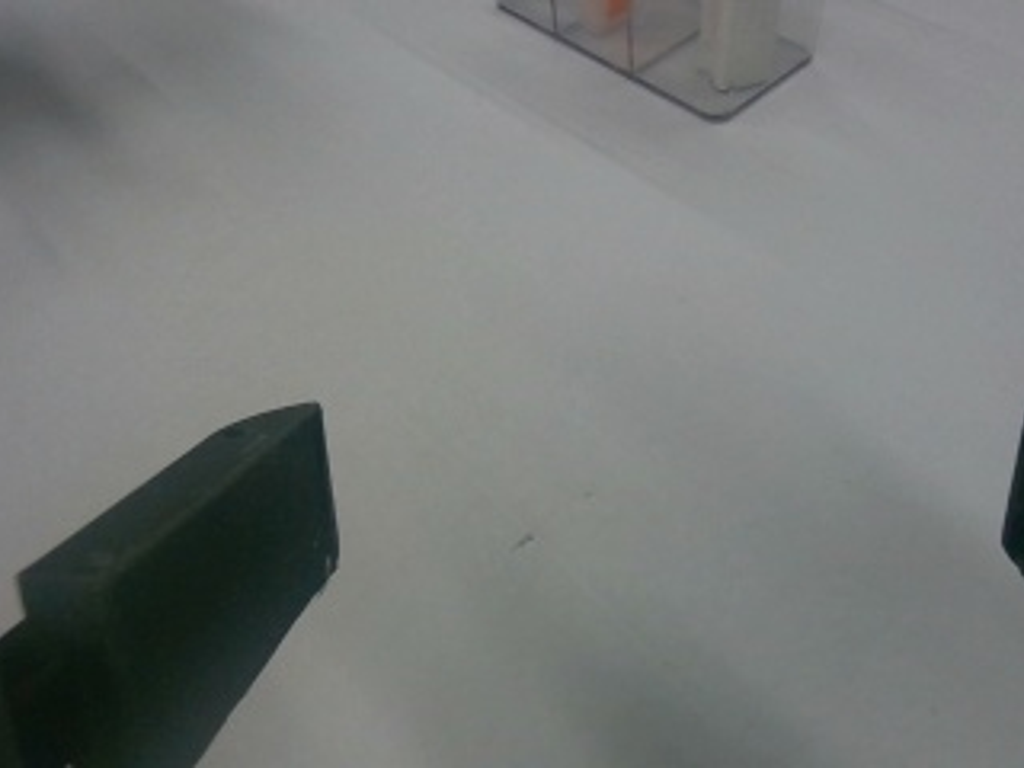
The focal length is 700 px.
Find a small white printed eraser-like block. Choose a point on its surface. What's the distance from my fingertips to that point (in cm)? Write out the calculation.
Where the fingertips would meet: pixel (661, 423), depth ~ 11.2 cm
Small white printed eraser-like block: pixel (737, 65), depth ~ 24.8 cm
Ahead = object depth - fingertip depth = 24.8 - 11.2 = 13.6 cm
Right of the fingertips ~ 3.8 cm
Down from the fingertips ~ -12.0 cm
Distance = sqrt(ahead**2 + right**2 + down**2) = sqrt(13.6**2 + 3.8**2 + (-12.0)**2) = 18.5 cm
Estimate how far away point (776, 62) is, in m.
0.258
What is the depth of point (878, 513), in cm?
16.2
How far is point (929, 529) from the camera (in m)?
0.159
